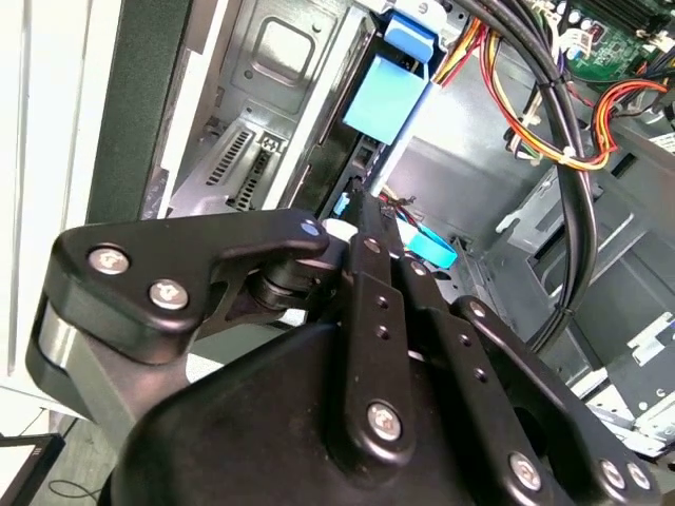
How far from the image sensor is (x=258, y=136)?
0.298 m

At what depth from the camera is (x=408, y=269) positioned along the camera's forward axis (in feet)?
0.402

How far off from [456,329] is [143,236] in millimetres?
71

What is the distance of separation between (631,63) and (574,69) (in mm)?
35

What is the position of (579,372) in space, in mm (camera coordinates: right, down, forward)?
(133, 67, 225)

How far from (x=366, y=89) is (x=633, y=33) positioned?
218 millimetres

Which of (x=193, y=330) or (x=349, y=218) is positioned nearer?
(x=193, y=330)

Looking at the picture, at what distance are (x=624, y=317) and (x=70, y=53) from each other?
1.273 ft

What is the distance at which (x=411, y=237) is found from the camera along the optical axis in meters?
0.170

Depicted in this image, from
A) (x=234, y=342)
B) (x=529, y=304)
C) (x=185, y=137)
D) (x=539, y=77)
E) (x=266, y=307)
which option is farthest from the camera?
(x=529, y=304)

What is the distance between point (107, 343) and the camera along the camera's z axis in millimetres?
70

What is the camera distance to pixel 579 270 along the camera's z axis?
0.223 metres

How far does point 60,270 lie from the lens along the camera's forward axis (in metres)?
0.069

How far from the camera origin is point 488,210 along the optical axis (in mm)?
348

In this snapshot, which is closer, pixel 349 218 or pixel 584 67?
pixel 349 218

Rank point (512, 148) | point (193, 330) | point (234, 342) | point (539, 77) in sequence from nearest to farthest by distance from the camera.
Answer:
point (193, 330)
point (234, 342)
point (539, 77)
point (512, 148)

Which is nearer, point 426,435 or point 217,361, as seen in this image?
point 426,435

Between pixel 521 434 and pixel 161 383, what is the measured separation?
0.063 meters

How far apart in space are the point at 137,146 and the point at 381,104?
0.087 metres

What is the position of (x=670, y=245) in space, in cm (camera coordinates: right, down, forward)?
(16.6, -0.3, 20.5)

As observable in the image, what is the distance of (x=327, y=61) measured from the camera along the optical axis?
0.145 meters

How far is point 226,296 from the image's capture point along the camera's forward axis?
0.324ft

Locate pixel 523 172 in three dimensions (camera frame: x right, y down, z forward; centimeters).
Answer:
(14.8, -6.2, 32.8)
